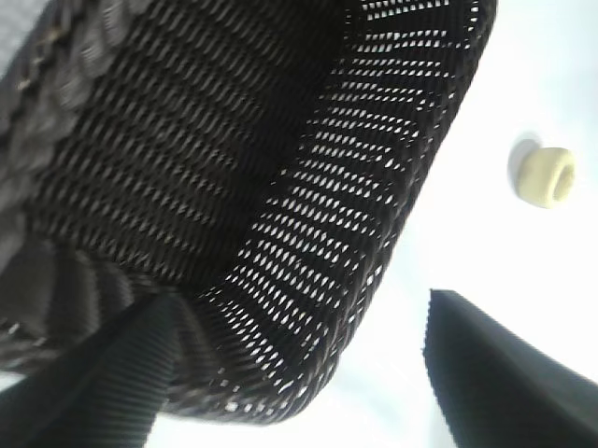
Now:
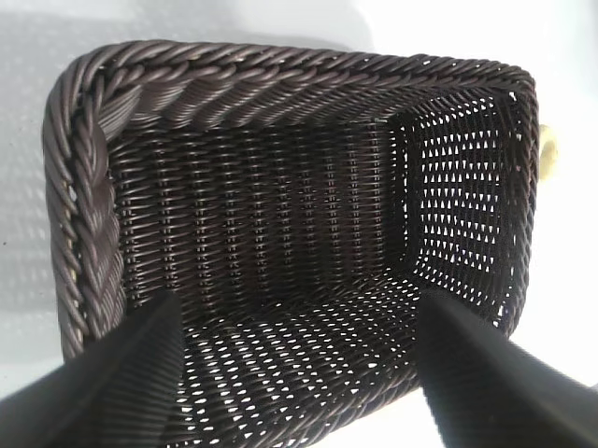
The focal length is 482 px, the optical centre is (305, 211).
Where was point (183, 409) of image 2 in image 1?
hidden
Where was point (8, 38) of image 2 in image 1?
out of view
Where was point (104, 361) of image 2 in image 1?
on the gripper
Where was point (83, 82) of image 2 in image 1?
out of view
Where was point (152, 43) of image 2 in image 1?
out of view
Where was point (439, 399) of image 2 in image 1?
on the gripper
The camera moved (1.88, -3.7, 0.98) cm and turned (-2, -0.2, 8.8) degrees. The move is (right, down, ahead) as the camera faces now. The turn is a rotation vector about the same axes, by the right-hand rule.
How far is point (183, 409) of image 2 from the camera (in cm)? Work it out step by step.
Match in image 1: hidden, so can't triangulate
Estimated depth ≈ 23.3 cm
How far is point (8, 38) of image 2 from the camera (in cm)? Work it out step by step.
Match in image 1: out of view, so can't triangulate
Estimated depth ≈ 22.9 cm
